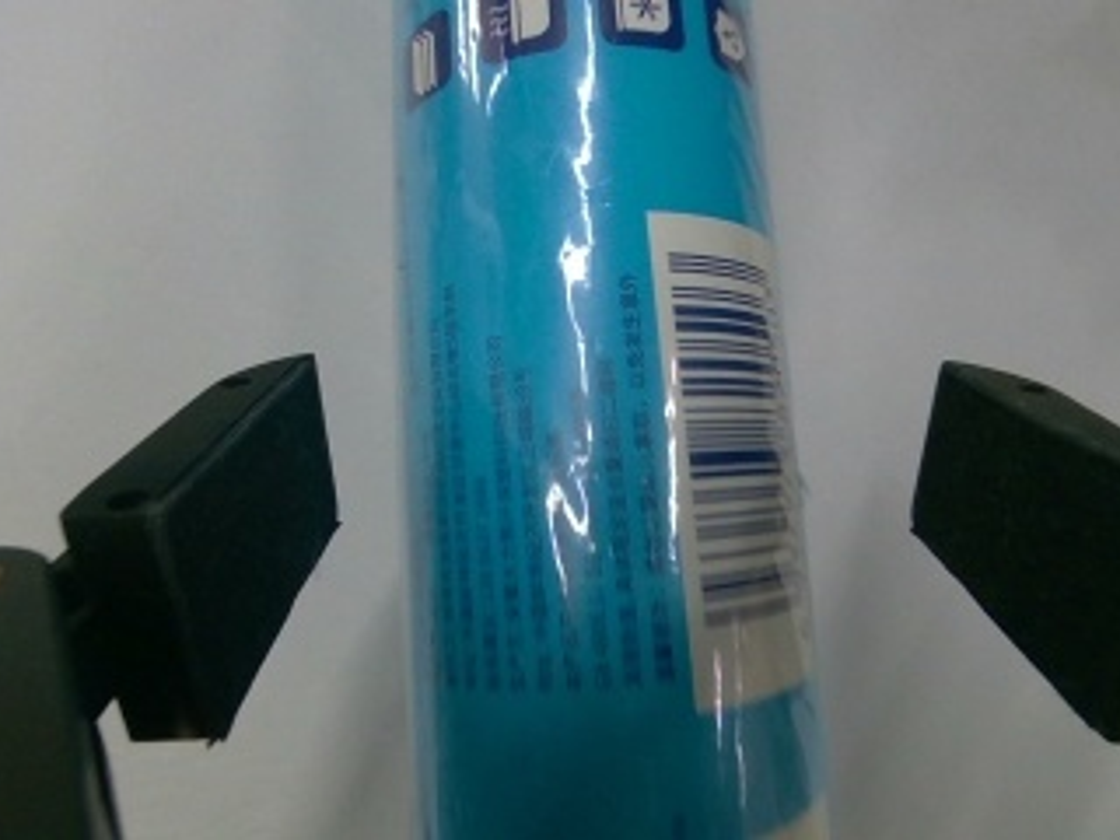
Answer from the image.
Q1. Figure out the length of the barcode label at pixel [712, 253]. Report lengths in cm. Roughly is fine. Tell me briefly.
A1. 6 cm end to end.

